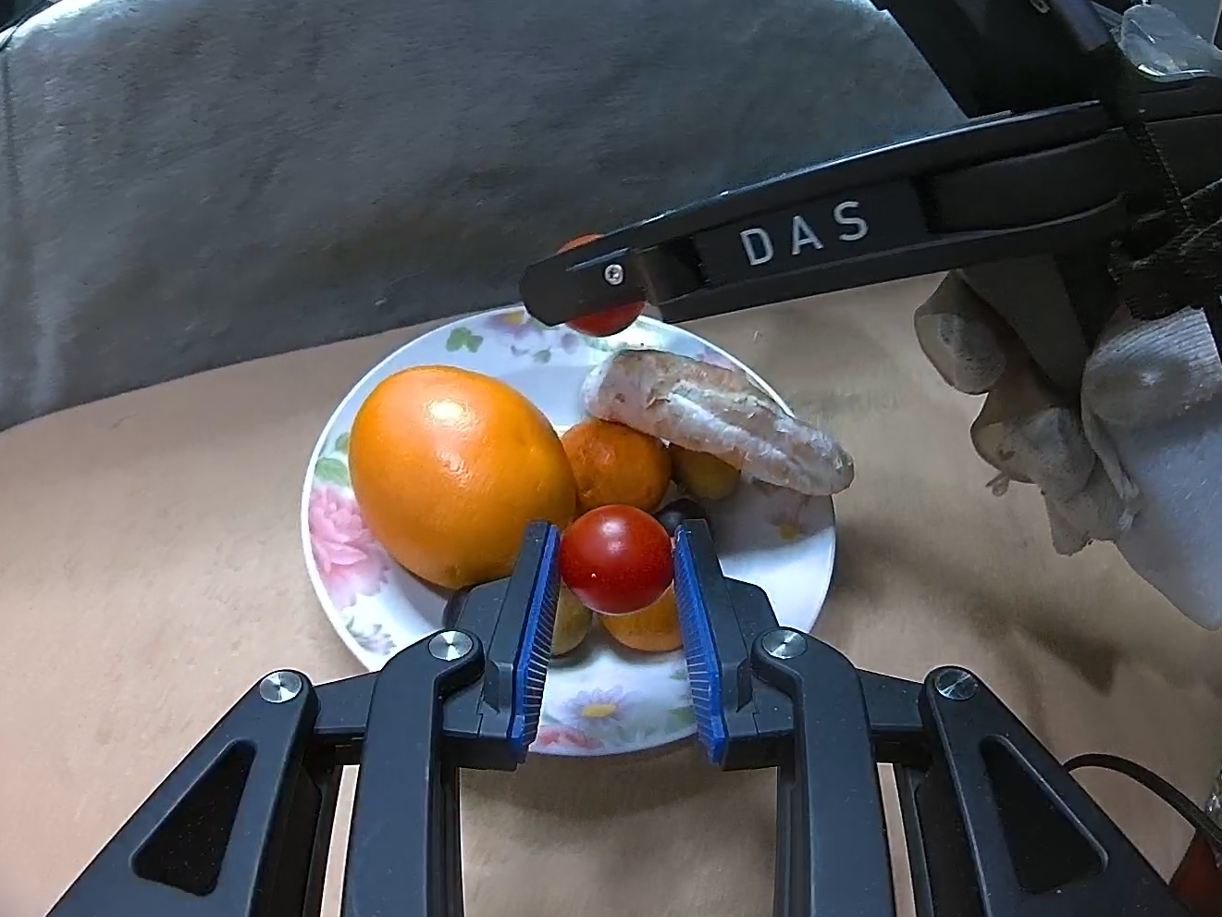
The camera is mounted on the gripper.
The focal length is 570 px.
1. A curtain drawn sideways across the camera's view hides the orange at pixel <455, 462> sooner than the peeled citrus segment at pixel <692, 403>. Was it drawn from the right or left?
Left
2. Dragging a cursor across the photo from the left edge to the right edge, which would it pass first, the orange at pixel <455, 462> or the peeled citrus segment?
The orange
